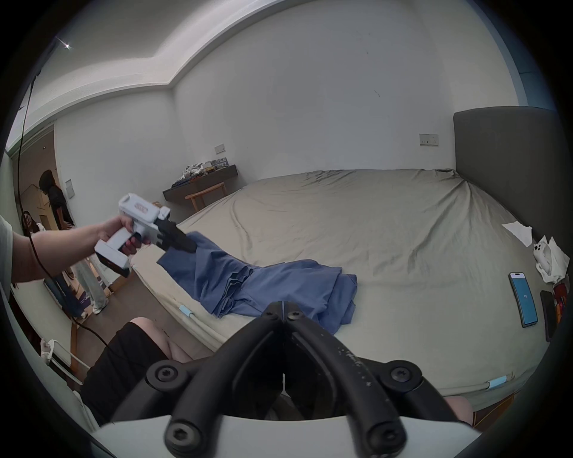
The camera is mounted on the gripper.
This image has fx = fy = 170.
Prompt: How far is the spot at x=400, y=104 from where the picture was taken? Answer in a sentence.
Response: The spot at x=400, y=104 sits about 34.6 inches away.

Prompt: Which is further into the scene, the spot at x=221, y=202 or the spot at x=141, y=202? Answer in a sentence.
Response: The spot at x=221, y=202, it's more distant.

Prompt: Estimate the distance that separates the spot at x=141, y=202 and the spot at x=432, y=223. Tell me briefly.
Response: About 33.7 inches.

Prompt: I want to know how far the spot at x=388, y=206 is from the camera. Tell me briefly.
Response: Maybe 24.6 inches.

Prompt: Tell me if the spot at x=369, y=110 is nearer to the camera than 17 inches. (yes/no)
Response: no

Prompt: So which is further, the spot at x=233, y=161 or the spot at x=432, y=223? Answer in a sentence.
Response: The spot at x=233, y=161, it's more distant.

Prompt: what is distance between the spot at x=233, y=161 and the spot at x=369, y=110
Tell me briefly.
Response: Looks like 61.4 inches.

